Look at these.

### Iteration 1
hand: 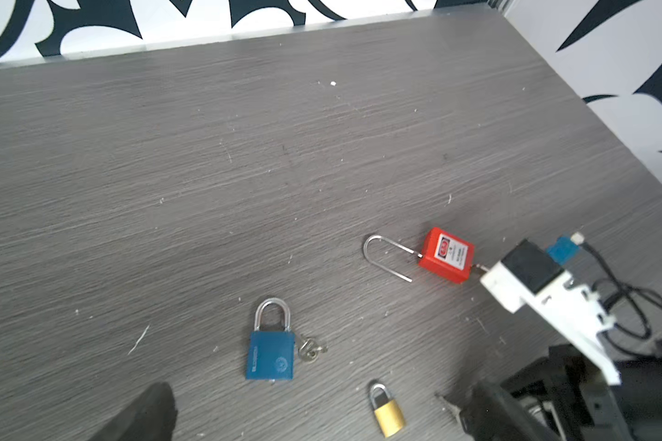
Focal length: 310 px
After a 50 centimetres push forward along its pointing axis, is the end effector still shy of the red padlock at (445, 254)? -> no

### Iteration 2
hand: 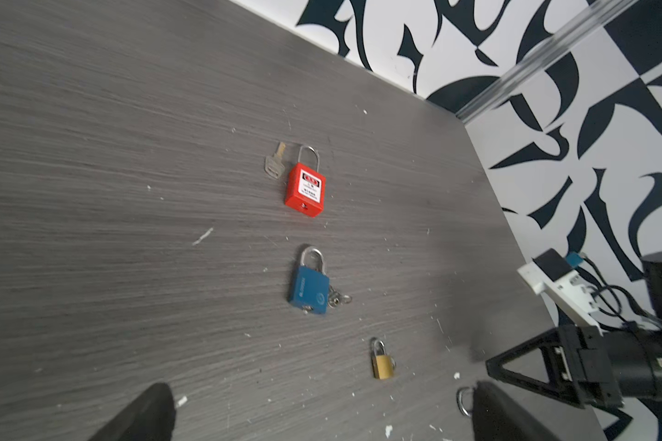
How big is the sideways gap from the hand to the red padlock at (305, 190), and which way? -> left by 1.1 centimetres
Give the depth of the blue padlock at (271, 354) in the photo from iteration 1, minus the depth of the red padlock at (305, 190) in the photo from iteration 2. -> -8.0 centimetres
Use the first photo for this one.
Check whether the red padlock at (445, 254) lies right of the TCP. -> yes
